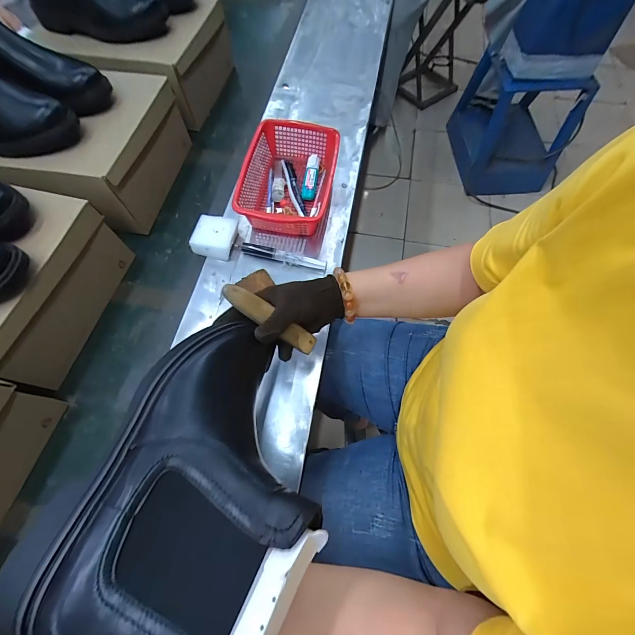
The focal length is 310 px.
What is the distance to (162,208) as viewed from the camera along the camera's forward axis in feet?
1.928

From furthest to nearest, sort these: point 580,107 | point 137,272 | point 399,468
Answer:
point 580,107
point 137,272
point 399,468

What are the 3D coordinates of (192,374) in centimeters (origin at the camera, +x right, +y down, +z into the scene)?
(-11.0, 5.0, 27.2)

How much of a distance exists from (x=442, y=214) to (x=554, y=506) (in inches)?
62.21

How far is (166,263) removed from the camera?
1.829ft

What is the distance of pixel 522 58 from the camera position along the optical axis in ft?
3.815

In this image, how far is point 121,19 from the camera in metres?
0.598

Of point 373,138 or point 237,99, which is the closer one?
point 237,99

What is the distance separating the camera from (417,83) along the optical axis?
1989 millimetres

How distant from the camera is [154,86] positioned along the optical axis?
54.6 cm

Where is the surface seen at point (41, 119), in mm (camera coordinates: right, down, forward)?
(-407, -293, 457)

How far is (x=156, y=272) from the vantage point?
552mm

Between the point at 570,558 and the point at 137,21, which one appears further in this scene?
the point at 137,21

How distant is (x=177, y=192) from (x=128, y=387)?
0.384 meters

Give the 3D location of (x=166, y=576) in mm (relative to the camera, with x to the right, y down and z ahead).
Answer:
(-94, 161, 193)

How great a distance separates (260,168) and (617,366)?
578 millimetres

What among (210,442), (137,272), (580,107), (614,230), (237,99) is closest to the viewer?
(614,230)

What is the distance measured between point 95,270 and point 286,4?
975 mm

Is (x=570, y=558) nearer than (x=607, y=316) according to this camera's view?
Yes

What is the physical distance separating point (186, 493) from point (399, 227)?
1501 millimetres

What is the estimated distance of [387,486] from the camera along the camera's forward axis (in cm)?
41.0

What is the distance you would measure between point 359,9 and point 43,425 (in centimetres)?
117.1

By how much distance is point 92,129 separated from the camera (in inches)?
19.48
